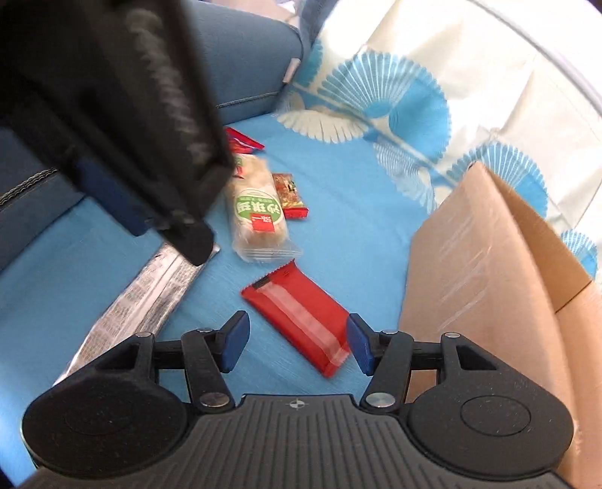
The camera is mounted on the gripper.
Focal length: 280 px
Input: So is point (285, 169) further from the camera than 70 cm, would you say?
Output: No
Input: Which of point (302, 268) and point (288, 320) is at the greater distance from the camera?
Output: Comparing point (288, 320) and point (302, 268), the more distant object is point (302, 268).
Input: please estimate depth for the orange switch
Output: I can't see the orange switch here.
